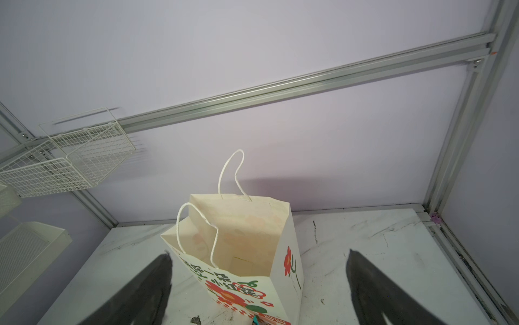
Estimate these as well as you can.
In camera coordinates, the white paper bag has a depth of 480 mm.
